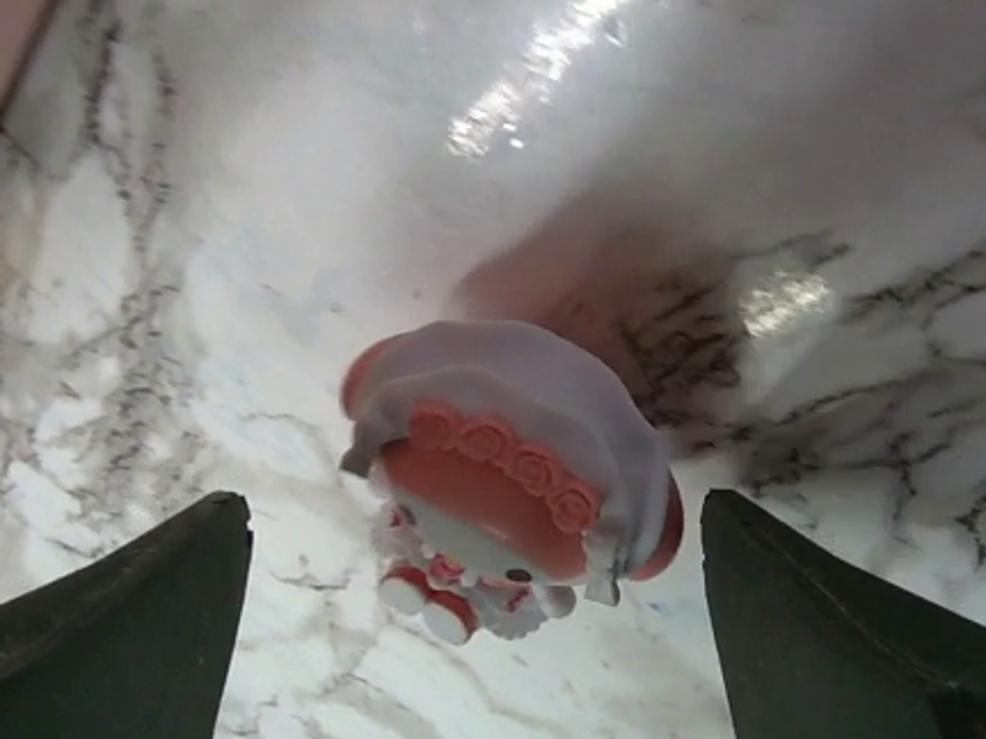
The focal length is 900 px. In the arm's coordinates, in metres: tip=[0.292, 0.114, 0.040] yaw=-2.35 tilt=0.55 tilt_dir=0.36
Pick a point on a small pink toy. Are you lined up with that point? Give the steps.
Small pink toy: pixel (511, 451)
Spot straight below the gripper: (472, 507)
Offset right in the image: about 0.012 m
Offset up in the image: about 0.023 m
Image right, in the arm's axes = (cos(yaw), sin(yaw)) = (cos(-2.35), sin(-2.35)) = (-0.703, -0.711)
Image up, in the arm's axes = (-sin(yaw), cos(yaw)) = (0.711, -0.703)
Move = offset right * image right + offset up * image up = 0.012 * (-0.703, -0.711) + 0.023 * (0.711, -0.703) = (0.008, -0.025) m
New position = tip + move = (0.292, 0.114) + (0.008, -0.025) = (0.300, 0.089) m
Distance to move = sqrt(0.008^2 + (-0.025)^2) = 0.026 m
Lined up (within 0.02 m)? 0.026 >= 0.02, so no
